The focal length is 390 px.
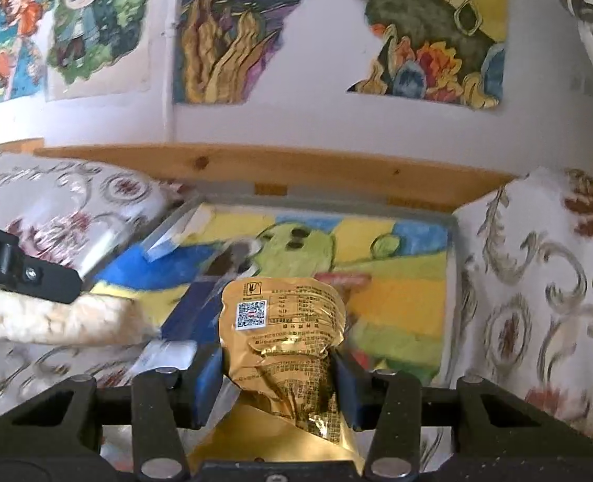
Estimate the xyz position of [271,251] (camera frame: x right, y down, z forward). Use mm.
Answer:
(-30, 12, 465)

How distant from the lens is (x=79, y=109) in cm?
65.4

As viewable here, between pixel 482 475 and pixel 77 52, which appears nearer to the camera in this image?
pixel 482 475

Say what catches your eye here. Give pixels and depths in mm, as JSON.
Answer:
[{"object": "blue packet", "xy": [194, 304], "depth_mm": 340}, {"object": "gold pouch", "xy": [283, 330], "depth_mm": 142}]

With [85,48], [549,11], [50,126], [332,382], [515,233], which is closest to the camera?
[332,382]

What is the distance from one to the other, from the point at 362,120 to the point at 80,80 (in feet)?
1.759

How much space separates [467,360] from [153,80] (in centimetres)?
62.9

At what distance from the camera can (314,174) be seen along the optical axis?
0.544 m

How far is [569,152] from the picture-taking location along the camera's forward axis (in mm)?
507

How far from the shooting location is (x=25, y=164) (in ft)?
1.573

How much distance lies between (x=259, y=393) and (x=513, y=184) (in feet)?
1.349

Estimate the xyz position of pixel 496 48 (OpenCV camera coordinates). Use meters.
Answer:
(0.307, -0.295, 0.489)

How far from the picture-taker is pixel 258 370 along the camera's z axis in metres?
0.130

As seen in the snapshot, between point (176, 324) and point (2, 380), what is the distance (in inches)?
8.01

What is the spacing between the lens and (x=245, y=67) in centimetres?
57.8

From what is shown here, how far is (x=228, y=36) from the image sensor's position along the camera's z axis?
1.852ft

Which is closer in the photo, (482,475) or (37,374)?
(482,475)

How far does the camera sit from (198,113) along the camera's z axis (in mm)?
616
